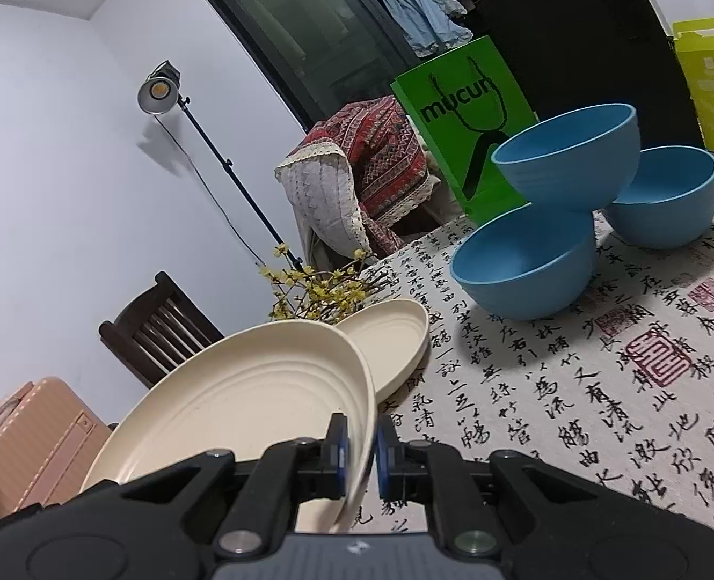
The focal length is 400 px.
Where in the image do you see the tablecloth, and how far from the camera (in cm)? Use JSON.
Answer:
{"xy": [574, 399], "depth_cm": 25.6}

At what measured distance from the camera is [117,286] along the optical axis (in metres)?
1.10

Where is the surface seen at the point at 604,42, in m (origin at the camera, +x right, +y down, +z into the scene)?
(0.348, -0.367, 0.408)

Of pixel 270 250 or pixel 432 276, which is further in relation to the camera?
pixel 270 250

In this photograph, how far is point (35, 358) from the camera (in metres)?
0.71

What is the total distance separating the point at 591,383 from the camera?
25.7 centimetres

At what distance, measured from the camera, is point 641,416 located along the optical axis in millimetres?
207

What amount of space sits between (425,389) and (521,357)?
0.10m

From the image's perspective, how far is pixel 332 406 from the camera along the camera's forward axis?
0.580ft

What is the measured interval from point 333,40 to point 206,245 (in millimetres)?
1258

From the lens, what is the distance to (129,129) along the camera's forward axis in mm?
1556

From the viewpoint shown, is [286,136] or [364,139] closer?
[364,139]

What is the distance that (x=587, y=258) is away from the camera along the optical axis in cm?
30.2

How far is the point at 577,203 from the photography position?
0.999 feet

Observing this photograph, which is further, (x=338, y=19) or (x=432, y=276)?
(x=338, y=19)

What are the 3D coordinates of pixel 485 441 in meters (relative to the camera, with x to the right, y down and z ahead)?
(0.098, 0.113, 0.276)

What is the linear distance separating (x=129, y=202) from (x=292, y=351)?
1481 millimetres

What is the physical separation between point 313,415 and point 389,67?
6.957 ft
